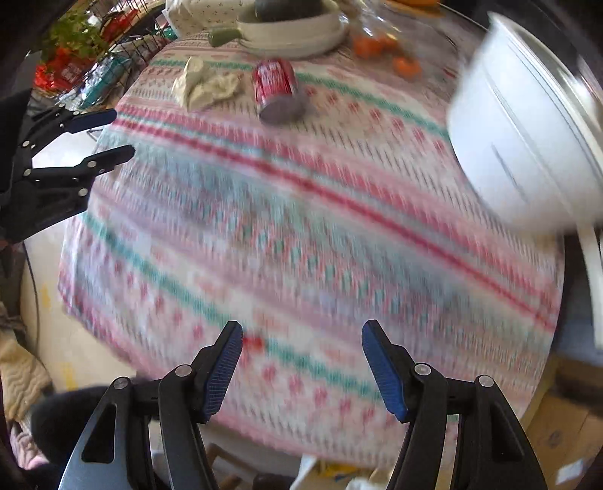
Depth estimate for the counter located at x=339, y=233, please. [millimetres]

around 214 millimetres

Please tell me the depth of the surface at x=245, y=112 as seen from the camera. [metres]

around 0.229 metres

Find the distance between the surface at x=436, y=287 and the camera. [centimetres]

around 20.3 centimetres

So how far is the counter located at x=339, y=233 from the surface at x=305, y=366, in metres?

around 0.131 metres

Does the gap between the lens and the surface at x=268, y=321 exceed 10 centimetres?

yep

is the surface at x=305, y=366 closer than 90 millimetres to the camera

nope

